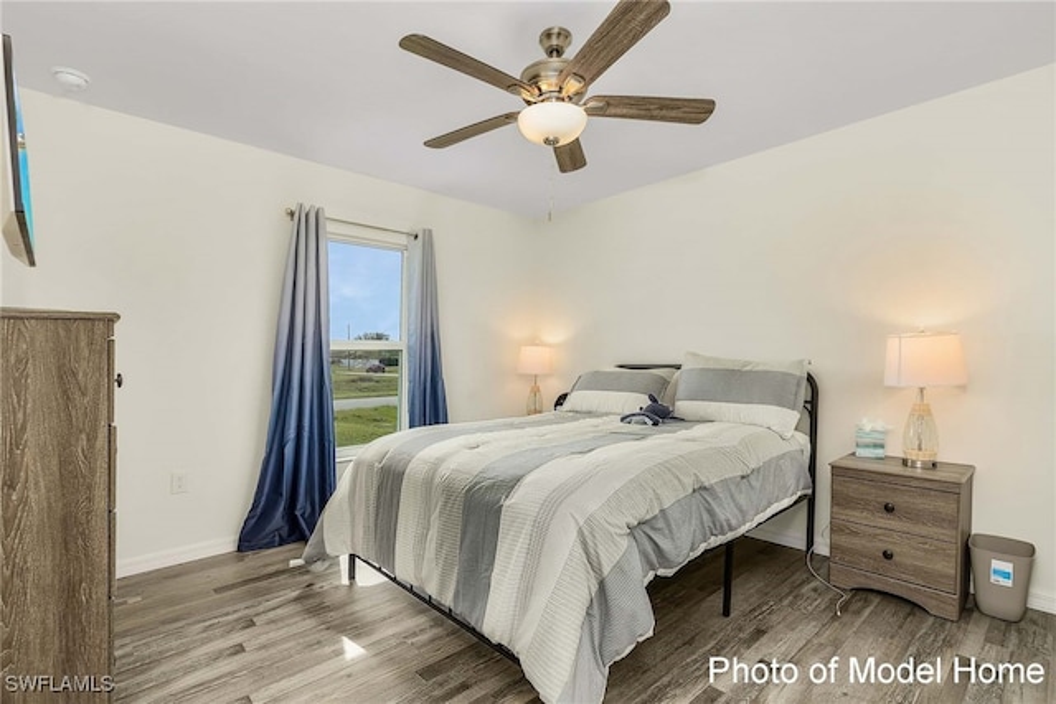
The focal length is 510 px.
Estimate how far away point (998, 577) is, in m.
2.230
